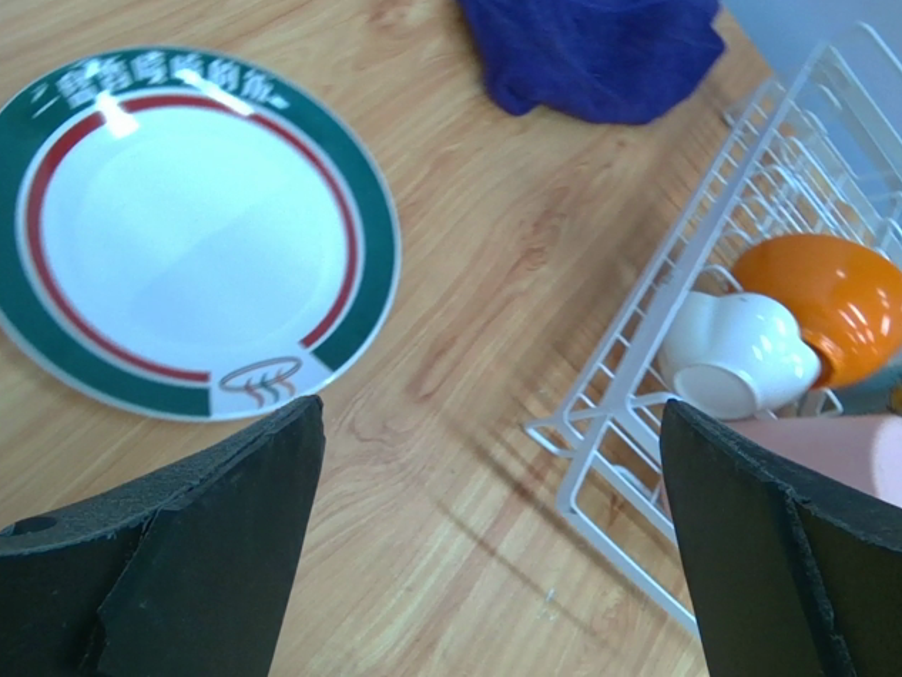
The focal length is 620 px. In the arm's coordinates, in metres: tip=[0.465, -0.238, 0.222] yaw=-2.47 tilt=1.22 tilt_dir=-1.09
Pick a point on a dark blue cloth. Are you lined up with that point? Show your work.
Dark blue cloth: at (606, 56)
Where the gripper would land if lowered vertically: (309, 474)
Error right in the image ≈ 0.200 m
Error up in the image ≈ 0.345 m
Image right, in the arm's axes = (cos(yaw), sin(yaw)) = (cos(-2.47), sin(-2.47)) = (-0.783, -0.622)
Image up, in the arm's axes = (-sin(yaw), cos(yaw)) = (0.622, -0.783)
Move = error right × image right + error up × image up = 0.200 × (-0.783, -0.622) + 0.345 × (0.622, -0.783) = (0.058, -0.395) m
New position = tip + move = (0.465, -0.238) + (0.058, -0.395) = (0.523, -0.633) m
Length of the move = √(0.058² + (-0.395)²) = 0.399 m
Lined up (within 0.02 m)? 0.399 ≥ 0.02, so no
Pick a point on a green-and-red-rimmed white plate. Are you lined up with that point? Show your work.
Green-and-red-rimmed white plate: at (180, 217)
Where the gripper would land if lowered vertically: (309, 474)
Error right in the image ≈ -0.082 m
Error up in the image ≈ 0.125 m
Image right, in the arm's axes = (cos(yaw), sin(yaw)) = (cos(-2.47), sin(-2.47)) = (-0.783, -0.622)
Image up, in the arm's axes = (-sin(yaw), cos(yaw)) = (0.622, -0.783)
Move = error right × image right + error up × image up = -0.082 × (-0.783, -0.622) + 0.125 × (0.622, -0.783) = (0.142, -0.047) m
New position = tip + move = (0.465, -0.238) + (0.142, -0.047) = (0.607, -0.285) m
Length of the move = √(0.142² + (-0.047)²) = 0.150 m
Lined up (within 0.02 m)? 0.150 ≥ 0.02, so no
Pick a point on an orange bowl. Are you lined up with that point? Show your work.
Orange bowl: at (849, 298)
Where the gripper would land if lowered vertically: (309, 474)
Error right in the image ≈ 0.269 m
Error up in the image ≈ 0.104 m
Image right, in the arm's axes = (cos(yaw), sin(yaw)) = (cos(-2.47), sin(-2.47)) = (-0.783, -0.622)
Image up, in the arm's axes = (-sin(yaw), cos(yaw)) = (0.622, -0.783)
Move = error right × image right + error up × image up = 0.269 × (-0.783, -0.622) + 0.104 × (0.622, -0.783) = (-0.146, -0.249) m
New position = tip + move = (0.465, -0.238) + (-0.146, -0.249) = (0.319, -0.487) m
Length of the move = √((-0.146)² + (-0.249)²) = 0.289 m
Lined up (within 0.02 m)? 0.289 ≥ 0.02, so no
